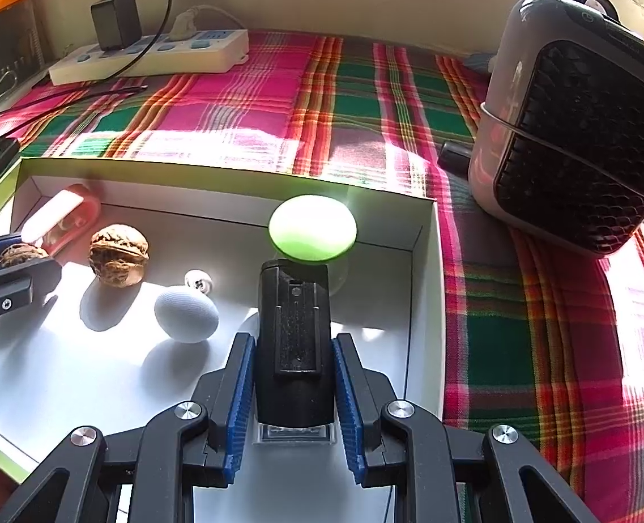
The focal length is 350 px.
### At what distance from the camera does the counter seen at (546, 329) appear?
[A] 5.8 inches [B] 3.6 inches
A

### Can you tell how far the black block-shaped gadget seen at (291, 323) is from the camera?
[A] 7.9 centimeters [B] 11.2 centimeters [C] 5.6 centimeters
B

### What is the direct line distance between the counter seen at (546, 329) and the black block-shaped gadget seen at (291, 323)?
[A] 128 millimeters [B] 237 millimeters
A

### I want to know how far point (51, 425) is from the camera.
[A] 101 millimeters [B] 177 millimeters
A

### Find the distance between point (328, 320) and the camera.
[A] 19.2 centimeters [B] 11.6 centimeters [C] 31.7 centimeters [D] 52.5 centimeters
B

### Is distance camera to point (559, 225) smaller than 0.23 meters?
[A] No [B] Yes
B

